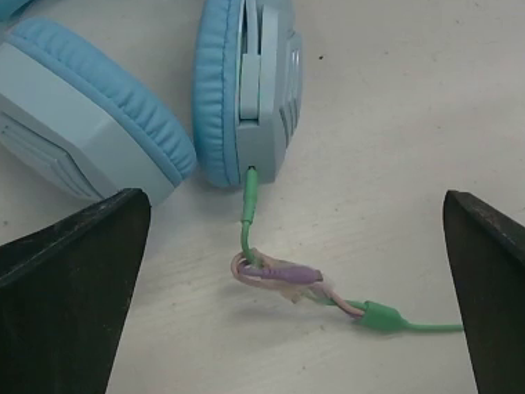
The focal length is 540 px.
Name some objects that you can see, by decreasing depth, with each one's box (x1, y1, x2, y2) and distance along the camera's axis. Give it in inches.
green cable: [348, 300, 464, 333], 12.2 in
green cable: [240, 167, 258, 265], 10.7 in

